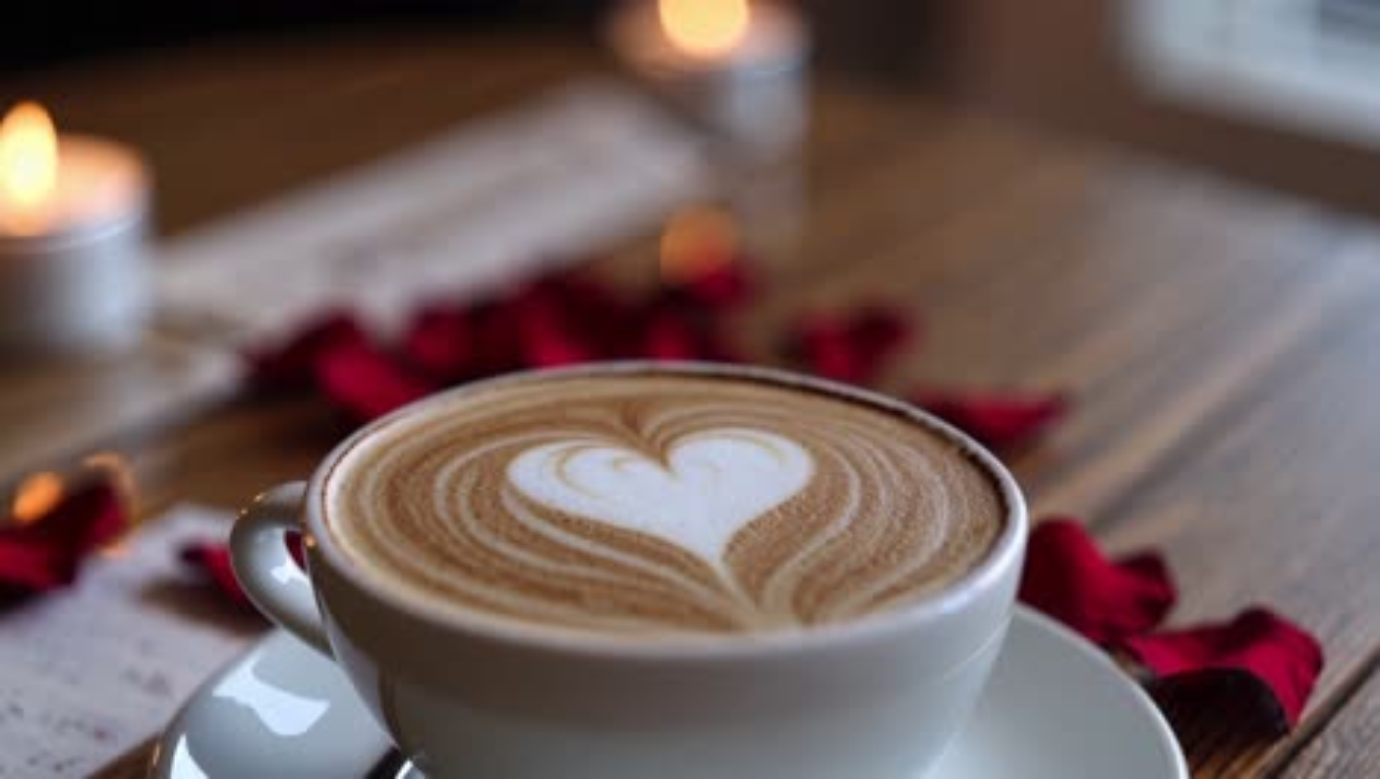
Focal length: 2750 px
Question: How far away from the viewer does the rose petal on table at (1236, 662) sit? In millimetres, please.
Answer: 428 mm

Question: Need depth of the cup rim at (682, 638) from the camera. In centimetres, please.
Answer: 35.9 cm

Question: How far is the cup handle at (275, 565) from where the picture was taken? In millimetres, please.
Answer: 410 mm

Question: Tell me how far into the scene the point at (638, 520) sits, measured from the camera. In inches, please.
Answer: 15.4 in

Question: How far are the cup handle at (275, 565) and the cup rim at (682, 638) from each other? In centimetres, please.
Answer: 7.9 cm

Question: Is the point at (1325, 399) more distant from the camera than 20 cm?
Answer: yes

